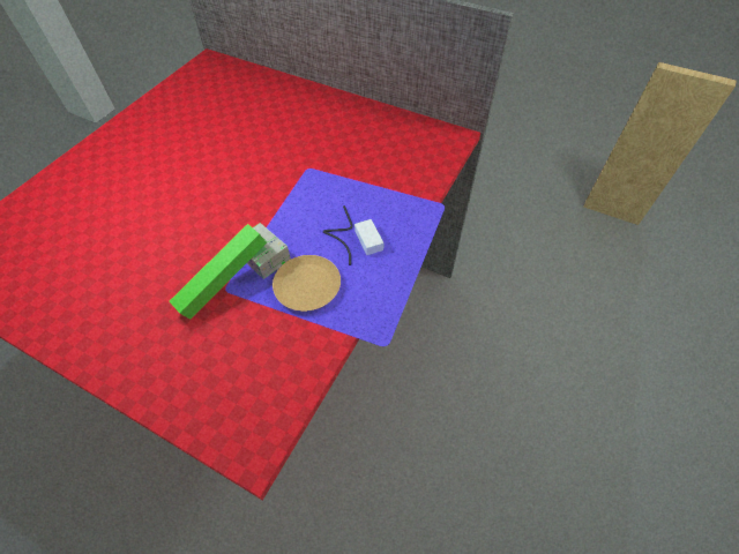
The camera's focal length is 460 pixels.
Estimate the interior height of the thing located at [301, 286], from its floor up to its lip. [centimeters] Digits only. 1.2
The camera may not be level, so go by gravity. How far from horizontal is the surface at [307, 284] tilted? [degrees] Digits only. 0
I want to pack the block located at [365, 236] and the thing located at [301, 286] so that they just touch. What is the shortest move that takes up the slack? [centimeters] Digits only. 8.5
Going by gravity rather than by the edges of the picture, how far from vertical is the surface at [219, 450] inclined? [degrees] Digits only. 90
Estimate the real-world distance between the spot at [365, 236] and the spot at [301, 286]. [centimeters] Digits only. 19.9
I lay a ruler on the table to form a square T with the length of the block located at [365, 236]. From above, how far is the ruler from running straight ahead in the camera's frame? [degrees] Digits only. 69
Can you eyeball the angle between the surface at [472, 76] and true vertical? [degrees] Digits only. 0
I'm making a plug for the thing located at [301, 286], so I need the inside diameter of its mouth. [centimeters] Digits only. 15.4
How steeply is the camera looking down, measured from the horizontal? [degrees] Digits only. 55
